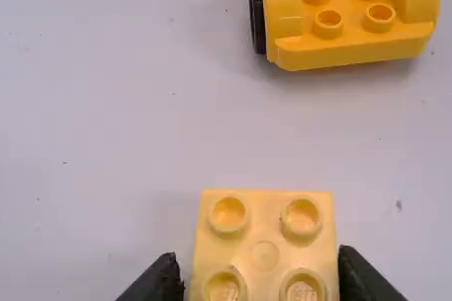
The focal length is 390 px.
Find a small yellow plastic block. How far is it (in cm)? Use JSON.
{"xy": [263, 295], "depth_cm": 8.3}
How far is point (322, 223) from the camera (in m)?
0.091
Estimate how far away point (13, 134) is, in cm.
13.1
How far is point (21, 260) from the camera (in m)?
0.107
